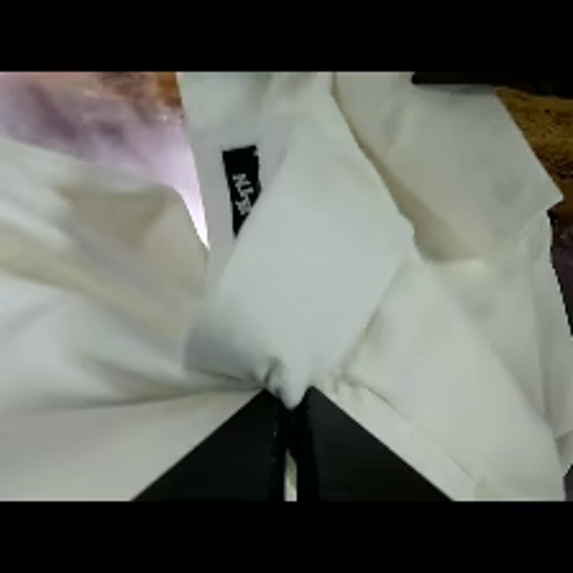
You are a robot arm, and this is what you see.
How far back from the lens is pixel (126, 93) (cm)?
roughly 32.4 centimetres
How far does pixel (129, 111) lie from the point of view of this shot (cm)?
roughly 32.3 centimetres
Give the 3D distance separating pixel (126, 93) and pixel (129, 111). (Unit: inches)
roughly 0.4 inches
